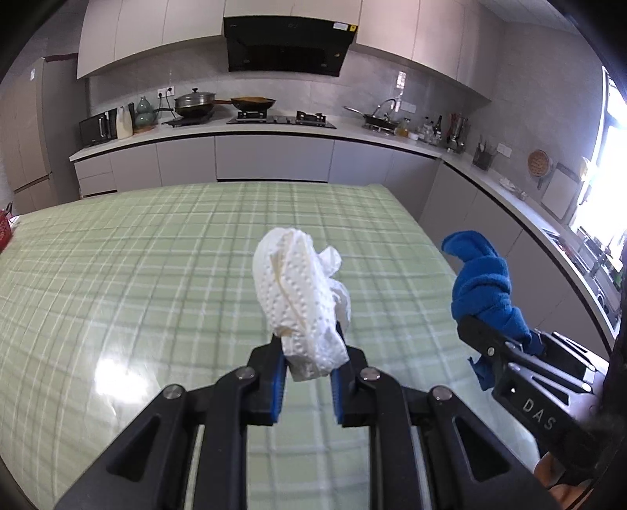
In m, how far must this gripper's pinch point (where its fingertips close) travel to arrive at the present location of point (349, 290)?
0.149

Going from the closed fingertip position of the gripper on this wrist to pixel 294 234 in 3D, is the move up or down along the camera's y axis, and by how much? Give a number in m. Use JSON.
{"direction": "up", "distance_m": 0.049}

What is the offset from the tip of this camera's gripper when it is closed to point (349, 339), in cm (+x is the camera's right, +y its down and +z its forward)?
(4.2, 3.5, 9.1)

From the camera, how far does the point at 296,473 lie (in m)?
0.127

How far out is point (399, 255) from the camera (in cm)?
33.3

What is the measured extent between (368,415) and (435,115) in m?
2.428

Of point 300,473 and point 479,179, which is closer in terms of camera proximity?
point 300,473

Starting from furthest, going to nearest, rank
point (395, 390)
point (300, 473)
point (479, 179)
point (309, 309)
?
point (479, 179)
point (300, 473)
point (309, 309)
point (395, 390)

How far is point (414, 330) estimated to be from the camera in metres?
0.236

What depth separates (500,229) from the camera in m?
1.004

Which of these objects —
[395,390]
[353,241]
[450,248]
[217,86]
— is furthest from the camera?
[217,86]

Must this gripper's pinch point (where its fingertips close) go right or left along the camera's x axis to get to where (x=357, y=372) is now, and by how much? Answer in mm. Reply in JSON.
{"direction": "right", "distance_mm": 19}

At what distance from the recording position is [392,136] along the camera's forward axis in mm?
1510

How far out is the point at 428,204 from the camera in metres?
1.688

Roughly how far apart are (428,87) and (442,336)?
89.36 inches

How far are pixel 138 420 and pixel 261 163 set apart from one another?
152.7 centimetres

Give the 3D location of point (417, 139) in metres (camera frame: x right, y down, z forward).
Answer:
(0.953, -1.085, 1.674)

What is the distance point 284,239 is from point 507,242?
140.4 centimetres

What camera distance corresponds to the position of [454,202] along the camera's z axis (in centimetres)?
138.7

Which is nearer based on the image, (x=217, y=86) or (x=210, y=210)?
(x=210, y=210)

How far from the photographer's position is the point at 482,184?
110.5 centimetres

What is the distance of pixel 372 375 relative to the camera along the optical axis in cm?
7.7

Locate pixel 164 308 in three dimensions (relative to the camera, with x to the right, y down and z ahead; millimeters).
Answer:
(-151, 44, 221)

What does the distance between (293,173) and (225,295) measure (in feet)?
4.512

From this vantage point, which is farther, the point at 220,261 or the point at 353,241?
the point at 353,241

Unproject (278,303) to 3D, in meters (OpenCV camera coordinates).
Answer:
(-0.011, 0.015, 0.096)

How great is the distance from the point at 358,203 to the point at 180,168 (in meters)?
1.386
